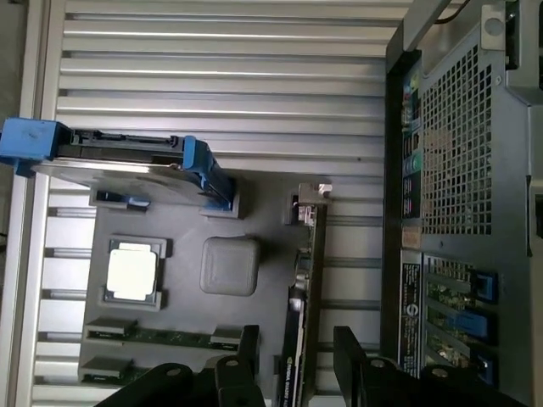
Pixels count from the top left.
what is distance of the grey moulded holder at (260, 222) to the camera 30.9 cm or so.
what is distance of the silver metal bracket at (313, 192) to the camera 19.0 cm or so.
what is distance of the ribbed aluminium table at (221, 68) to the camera 32.8 cm or so.
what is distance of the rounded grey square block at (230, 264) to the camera 16.8 cm or so.
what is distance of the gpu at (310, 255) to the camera 23.8 cm or so.
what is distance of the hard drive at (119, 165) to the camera 16.7 cm or so.
